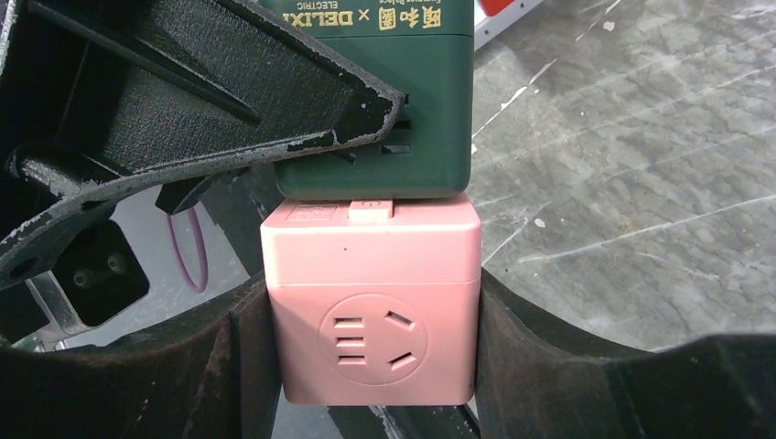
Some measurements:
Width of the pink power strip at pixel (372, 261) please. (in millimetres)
56
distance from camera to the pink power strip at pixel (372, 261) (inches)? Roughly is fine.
4
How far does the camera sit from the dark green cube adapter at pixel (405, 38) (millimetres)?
97
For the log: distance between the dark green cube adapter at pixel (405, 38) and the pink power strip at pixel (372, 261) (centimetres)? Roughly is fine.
6
